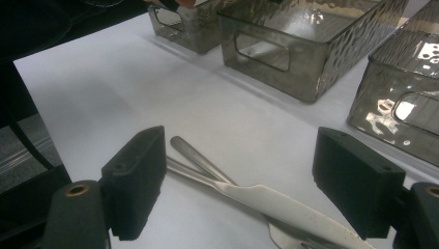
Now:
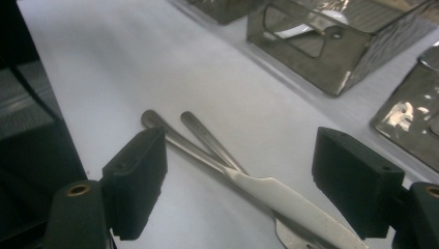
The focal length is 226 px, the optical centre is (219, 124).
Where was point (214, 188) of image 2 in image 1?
[207, 203]
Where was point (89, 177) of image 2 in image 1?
hidden
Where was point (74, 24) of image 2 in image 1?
[66, 73]
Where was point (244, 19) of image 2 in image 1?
[219, 47]
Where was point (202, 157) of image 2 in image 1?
[193, 175]
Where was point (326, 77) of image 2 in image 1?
[299, 86]
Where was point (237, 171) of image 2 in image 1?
[227, 183]
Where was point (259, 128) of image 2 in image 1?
[244, 141]
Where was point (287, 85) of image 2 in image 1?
[266, 99]
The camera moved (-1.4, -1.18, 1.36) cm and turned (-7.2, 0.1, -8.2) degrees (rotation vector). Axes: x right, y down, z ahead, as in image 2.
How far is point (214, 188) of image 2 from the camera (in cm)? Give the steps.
Same point in image 1: (207, 203)
Lens distortion: small
Corrected for the turn = (207, 203) rotated by (7.2, -0.1, 8.2) degrees = (198, 170)
Parallax in y = 170 − 188 = -18 px
Pixels from centre = 170 − 124 = 46 px
Depth = (focal length × move down − pixels from centre × move ahead) / parallax = (226 × (-1.18) − 46 × 1.36) / (-18) = (-266.68 − 62.56) / (-18) = -329.24 / (-18) = 18.3 cm
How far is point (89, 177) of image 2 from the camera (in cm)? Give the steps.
Same point in image 1: hidden, so can't triangulate
Depth ≈ 19.0 cm
